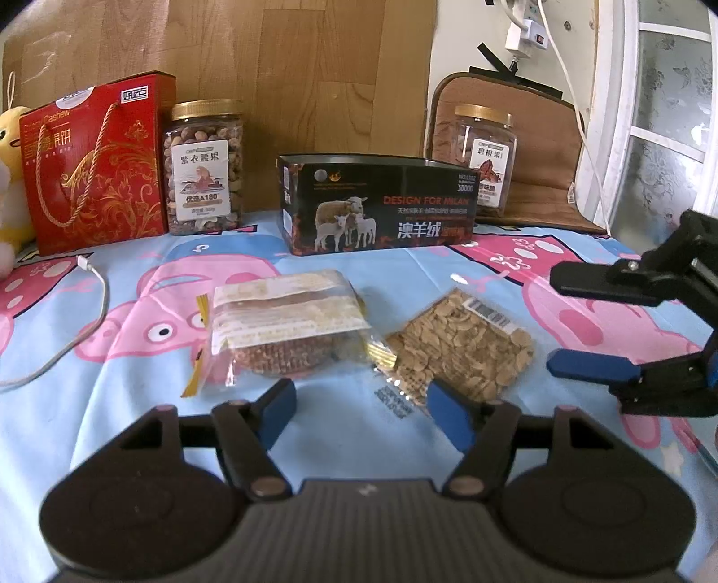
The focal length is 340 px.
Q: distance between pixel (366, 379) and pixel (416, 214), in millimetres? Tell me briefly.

Measured point to point, pixel (366, 379) and pixel (416, 214) are 195 mm apart.

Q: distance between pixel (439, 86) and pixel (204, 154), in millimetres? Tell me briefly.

Measured point to point, pixel (439, 86) and pixel (204, 154) are 367 mm apart.

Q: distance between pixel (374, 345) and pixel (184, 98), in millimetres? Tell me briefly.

Measured point to point, pixel (374, 345) and pixel (184, 98) are 446 mm apart.

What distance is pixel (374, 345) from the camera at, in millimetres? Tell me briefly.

The camera sees pixel (374, 345) at a depth of 173 mm.

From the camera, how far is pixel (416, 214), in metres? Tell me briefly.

The depth of pixel (416, 214) is 0.311 m.

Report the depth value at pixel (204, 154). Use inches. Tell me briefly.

In this image, the depth of pixel (204, 154) is roughly 11.6 in.

